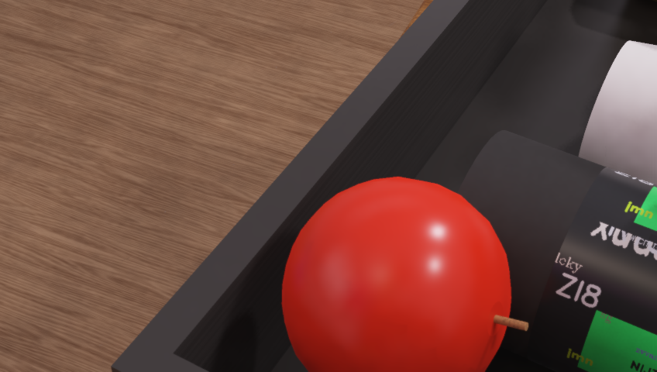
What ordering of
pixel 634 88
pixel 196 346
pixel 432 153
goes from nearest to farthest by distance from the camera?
pixel 196 346, pixel 634 88, pixel 432 153

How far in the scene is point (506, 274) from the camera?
32.2 cm

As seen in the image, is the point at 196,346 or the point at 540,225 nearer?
the point at 196,346

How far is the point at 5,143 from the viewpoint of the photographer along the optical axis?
5.089 ft

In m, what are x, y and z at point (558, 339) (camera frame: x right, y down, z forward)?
(0.078, 0.052, 0.356)

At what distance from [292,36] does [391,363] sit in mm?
1481

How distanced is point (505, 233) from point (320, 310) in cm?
8.3

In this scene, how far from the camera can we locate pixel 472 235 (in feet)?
1.023

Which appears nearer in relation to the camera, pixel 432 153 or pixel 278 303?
pixel 278 303

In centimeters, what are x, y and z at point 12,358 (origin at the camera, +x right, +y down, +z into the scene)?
(-38.5, 21.0, 127.6)

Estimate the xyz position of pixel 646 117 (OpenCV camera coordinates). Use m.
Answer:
(0.122, -0.026, 0.403)

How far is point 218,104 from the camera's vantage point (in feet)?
5.320

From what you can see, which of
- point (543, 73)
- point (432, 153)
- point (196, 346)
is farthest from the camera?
point (543, 73)

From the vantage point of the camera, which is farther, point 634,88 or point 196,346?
point 634,88

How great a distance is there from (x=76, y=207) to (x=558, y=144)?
42.32 inches

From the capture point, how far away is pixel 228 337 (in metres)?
0.346

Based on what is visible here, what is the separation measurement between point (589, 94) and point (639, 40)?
0.183 ft

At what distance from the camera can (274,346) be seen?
38.9 cm

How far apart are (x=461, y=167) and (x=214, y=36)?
1.314 m

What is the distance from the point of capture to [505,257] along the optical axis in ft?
1.077

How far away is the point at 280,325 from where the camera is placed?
387 mm

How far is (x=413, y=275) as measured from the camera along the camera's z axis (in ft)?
0.979

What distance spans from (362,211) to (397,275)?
24mm
